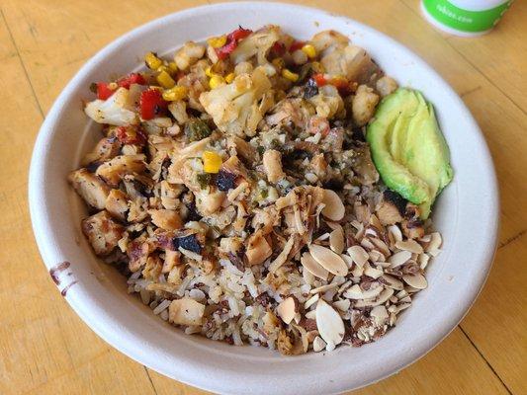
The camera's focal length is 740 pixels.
Euclidean the surface at 298,12–the roasted cauliflower floret seen at 237,104: 7.9 centimeters
Euclidean the green avocado seen at 409,148–the surface at 78,143: 16.2 centimeters
Euclidean the grilled chicken piece seen at 121,168–the toasted almond slice seen at 329,323: 11.8 centimeters
